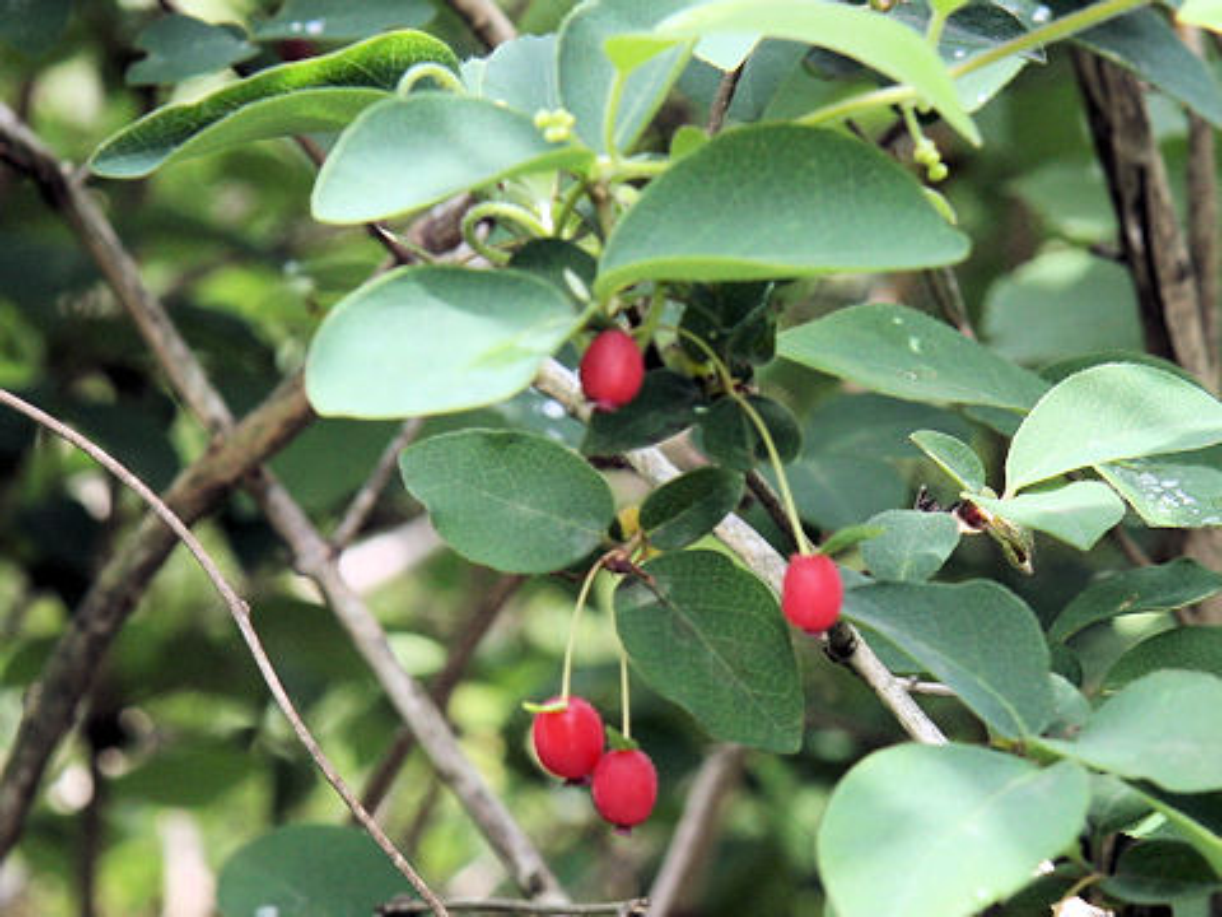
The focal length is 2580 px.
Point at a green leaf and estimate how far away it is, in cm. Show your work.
Position in the image: (780, 212)
Endpoints: (617, 225), (930, 205)
Apparent size = √((930 - 617)² + (225 - 205)²) = 314 px
True size ≈ 3.8 cm
Distance = focal length · true size / apparent size = 2580 · 3.8 / 314 = 31.2 cm
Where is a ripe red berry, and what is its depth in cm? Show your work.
Position in the image: (625, 788)
Endpoints: (625, 829), (630, 750)
Apparent size = √((630 - 625)² + (829 - 750)²) = 79 px
True size ≈ 1.1 cm
Distance = focal length · true size / apparent size = 2580 · 1.1 / 79 = 35.9 cm
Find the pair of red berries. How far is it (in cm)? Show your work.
Position in the image: (589, 757)
Endpoints: (535, 714), (650, 811)
Apparent size = √((650 - 535)² + (811 - 714)²) = 150 px
True size ≈ 2.2 cm
Distance = focal length · true size / apparent size = 2580 · 2.2 / 150 = 37.8 cm
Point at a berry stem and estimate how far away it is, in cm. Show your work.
Position in the image: (762, 434)
Endpoints: (686, 329), (813, 551)
Apparent size = √((813 - 686)² + (551 - 329)²) = 256 px
True size ≈ 3.4 cm
Distance = focal length · true size / apparent size = 2580 · 3.4 / 256 = 34.3 cm
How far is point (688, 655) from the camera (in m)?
0.365
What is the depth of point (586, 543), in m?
0.364
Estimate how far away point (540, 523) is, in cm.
36.3
